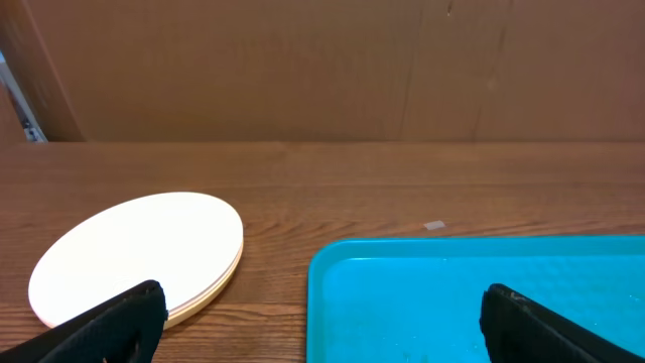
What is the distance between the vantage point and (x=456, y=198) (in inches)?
17.80

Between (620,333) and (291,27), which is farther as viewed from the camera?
(291,27)

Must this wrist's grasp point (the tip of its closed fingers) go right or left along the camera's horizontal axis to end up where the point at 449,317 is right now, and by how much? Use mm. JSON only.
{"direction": "right", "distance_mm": 110}

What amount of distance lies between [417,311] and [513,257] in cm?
13.7

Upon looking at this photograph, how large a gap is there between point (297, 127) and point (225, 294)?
36.8 centimetres

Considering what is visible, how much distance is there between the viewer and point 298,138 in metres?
0.619

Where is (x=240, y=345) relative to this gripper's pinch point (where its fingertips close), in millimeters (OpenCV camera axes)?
(-66, 96, 165)

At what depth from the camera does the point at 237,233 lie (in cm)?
34.7

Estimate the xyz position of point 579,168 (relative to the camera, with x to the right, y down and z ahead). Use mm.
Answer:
(416, -22, 528)

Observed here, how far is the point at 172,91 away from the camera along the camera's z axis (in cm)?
57.7

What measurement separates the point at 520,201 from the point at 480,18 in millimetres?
294

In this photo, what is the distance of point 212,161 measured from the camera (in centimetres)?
54.1

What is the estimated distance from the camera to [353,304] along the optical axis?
295 mm

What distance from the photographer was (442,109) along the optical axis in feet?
1.952

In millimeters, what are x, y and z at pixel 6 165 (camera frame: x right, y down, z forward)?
(-517, -27, 527)

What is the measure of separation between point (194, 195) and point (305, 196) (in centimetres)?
14.5

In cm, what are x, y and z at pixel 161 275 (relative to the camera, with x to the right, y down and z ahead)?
(-15.8, 9.0, 31.5)

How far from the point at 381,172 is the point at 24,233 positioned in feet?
1.532

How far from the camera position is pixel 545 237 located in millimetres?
355

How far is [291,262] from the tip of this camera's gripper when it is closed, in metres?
0.254

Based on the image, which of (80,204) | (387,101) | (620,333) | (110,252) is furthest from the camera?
(387,101)

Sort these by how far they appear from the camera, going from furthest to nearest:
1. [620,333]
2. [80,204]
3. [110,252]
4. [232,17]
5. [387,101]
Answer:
[387,101] > [232,17] > [80,204] > [110,252] > [620,333]

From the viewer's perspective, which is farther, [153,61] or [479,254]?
[153,61]

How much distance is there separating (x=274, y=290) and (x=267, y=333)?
45mm

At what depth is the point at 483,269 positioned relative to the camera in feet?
1.094

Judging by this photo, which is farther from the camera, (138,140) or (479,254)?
(138,140)

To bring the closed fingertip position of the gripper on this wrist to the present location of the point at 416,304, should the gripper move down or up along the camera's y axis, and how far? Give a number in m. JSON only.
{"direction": "down", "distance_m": 0.076}
